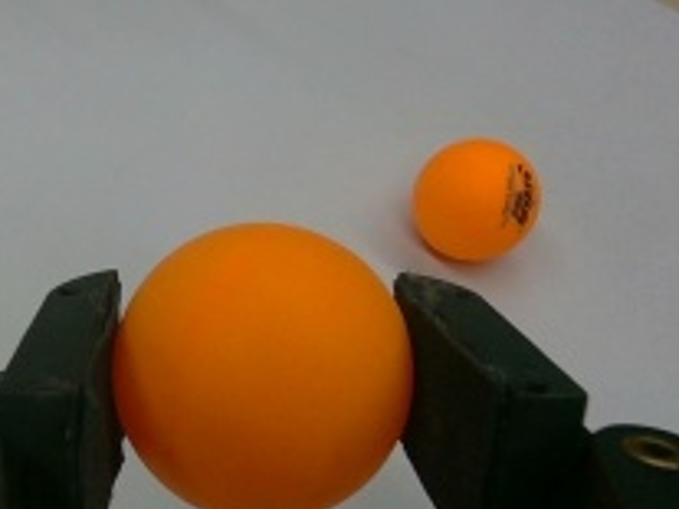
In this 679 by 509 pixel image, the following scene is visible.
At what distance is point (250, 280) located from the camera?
0.250ft

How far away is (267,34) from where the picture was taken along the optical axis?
0.31 metres

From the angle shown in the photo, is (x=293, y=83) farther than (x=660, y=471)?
Yes

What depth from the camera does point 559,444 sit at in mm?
75

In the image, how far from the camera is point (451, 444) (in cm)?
8.3

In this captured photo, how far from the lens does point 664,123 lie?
33.1 centimetres

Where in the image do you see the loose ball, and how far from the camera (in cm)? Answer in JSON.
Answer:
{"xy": [480, 198], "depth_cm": 23.2}

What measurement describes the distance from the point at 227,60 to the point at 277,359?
0.24 meters

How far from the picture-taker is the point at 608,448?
0.07 metres

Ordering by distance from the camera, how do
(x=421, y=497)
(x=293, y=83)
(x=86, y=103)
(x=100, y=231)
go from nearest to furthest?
(x=421, y=497)
(x=100, y=231)
(x=86, y=103)
(x=293, y=83)

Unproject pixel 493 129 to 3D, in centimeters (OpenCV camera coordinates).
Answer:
(5.9, -4.9, 30.5)

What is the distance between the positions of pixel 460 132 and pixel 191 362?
0.24 meters

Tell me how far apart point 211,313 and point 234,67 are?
0.778 ft

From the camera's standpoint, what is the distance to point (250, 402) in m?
0.07

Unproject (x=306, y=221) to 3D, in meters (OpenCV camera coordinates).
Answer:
(-0.012, -0.011, 0.252)

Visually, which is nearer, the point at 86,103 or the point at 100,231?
the point at 100,231

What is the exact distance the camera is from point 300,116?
284 mm

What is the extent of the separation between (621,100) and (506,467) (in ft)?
0.96
